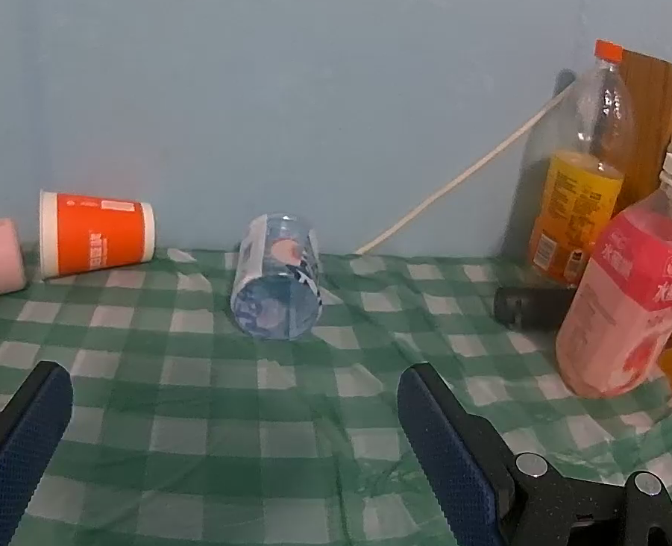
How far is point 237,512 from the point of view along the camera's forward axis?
0.235 metres

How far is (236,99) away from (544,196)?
33.6 centimetres

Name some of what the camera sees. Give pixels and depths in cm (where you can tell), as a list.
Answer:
- orange cup (97, 234): 37.6 cm
- green checked tablecloth (226, 435): 28.2 cm
- pink drink bottle (629, 301): 29.7 cm
- clear blue-patterned cup (278, 279)
- white cable (474, 168)
- orange juice bottle (580, 182): 40.7 cm

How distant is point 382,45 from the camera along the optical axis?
1.323 feet

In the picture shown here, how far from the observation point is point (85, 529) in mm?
200

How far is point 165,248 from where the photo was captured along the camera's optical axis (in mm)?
469

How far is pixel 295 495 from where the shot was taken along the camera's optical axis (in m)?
0.252

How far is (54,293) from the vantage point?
37.2 centimetres

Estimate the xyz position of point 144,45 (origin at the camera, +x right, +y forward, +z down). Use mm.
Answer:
(-172, 367, -216)

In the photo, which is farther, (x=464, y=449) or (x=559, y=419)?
(x=559, y=419)

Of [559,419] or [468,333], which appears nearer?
[559,419]

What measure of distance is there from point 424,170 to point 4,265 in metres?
0.422

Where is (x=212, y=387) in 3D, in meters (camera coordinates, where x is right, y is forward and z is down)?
(-0.086, 0.317, 0.083)

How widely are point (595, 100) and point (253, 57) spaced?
38.3cm

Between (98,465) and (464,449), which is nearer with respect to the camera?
(464,449)

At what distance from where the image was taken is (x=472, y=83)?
0.433m

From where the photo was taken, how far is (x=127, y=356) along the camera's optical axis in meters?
0.325

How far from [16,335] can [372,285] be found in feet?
1.104
